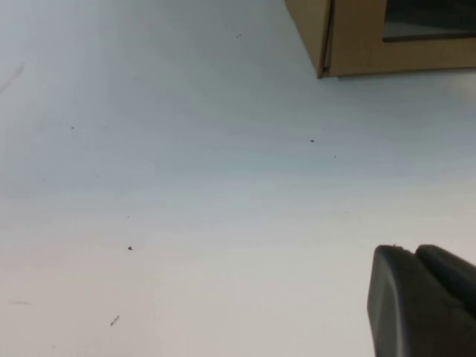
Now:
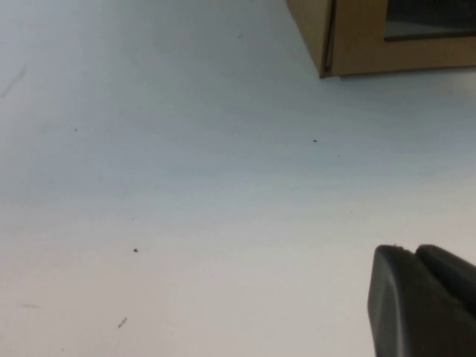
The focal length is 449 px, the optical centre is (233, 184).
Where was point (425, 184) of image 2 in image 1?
[422, 184]
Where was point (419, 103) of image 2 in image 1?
[417, 104]
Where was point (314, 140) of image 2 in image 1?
[311, 140]
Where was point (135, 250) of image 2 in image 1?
[130, 248]
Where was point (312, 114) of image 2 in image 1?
[309, 114]
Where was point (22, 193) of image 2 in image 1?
[17, 189]
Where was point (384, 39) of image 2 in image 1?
[383, 39]
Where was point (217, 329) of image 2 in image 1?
[210, 328]
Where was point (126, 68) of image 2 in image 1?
[124, 67]
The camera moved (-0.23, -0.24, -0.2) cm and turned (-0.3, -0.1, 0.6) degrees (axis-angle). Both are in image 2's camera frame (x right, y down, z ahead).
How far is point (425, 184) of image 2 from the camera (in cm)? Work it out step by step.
Match in image 1: (422, 184)
Lens distortion: small
With the camera's turn undone = (422, 184) rotated by (0.3, 0.1, -0.6) degrees = (423, 180)
Shift in y = 180 − 184 = -4 px, too small to triangulate
Depth by eye ≈ 31.7 cm
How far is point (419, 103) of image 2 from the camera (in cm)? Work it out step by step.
Match in image 1: (417, 104)
Lens distortion: small
With the camera's turn undone = (417, 104) rotated by (0.3, 0.1, -0.6) degrees = (417, 100)
Shift in y = 100 − 103 = -3 px, too small to triangulate
Depth by eye ≈ 39.2 cm
